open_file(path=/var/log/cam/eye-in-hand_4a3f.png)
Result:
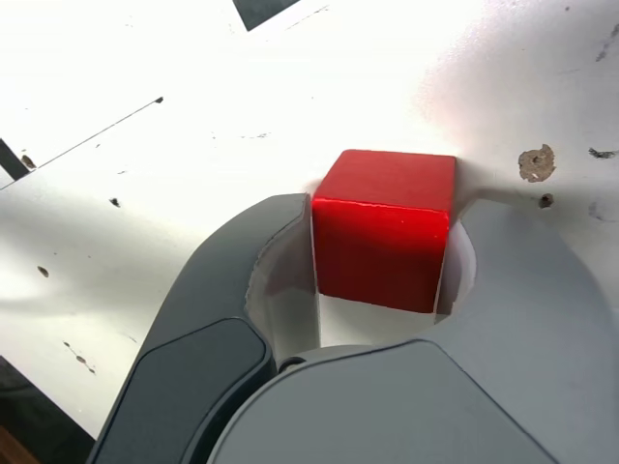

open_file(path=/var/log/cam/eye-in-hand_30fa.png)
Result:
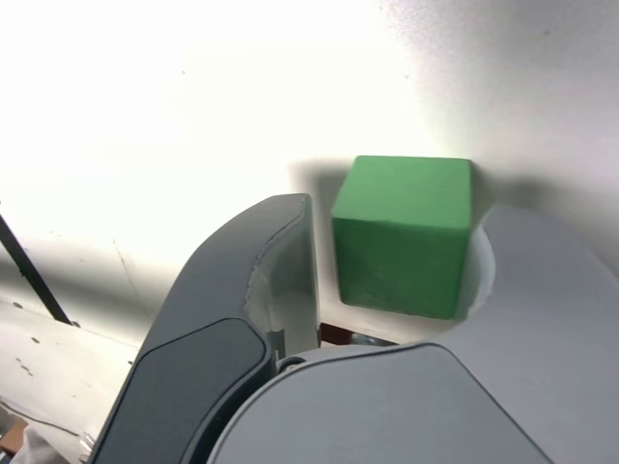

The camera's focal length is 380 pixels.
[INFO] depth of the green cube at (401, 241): 105 millimeters.
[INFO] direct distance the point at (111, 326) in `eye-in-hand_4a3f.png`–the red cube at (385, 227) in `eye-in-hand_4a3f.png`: 264 millimeters.
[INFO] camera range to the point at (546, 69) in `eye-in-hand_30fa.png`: 107 millimeters.
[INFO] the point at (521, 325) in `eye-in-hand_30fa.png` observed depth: 65 millimeters.
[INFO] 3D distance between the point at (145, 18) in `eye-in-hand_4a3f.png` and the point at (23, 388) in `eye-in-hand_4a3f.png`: 664 millimeters.
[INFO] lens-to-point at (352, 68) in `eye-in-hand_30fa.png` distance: 124 millimeters.
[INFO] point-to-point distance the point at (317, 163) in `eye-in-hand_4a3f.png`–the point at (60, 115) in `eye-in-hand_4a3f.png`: 133 millimeters.
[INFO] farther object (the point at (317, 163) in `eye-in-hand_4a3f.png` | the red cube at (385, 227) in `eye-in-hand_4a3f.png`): The point at (317, 163) in `eye-in-hand_4a3f.png`.
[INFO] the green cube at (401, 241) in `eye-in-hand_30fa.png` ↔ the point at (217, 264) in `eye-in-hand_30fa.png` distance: 50 millimeters.
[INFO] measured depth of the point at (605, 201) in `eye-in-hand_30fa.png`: 125 millimeters.
